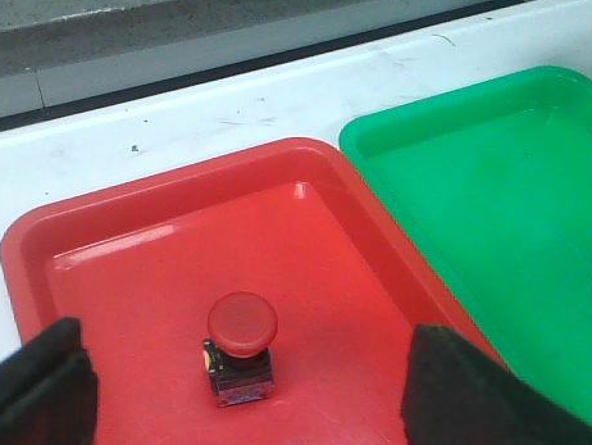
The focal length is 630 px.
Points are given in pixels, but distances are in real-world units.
<question>What is the Euclidean distance between point (518,439) and point (467,172)?</question>
<answer>That's roughly 478 mm.</answer>
<question>What is the Euclidean distance between point (217,127) and point (114,302)?</question>
<answer>That's roughly 197 mm.</answer>
<question>What is the Euclidean distance between point (196,398) and point (450,372)?</question>
<answer>That's roughly 308 mm.</answer>
<question>What distance is point (96,231) from the camera at?</question>
<answer>Looks like 447 mm.</answer>
<question>Of point (114,302) and point (518,439), which lies nearer to the camera?</question>
<answer>Point (518,439) is closer to the camera.</answer>
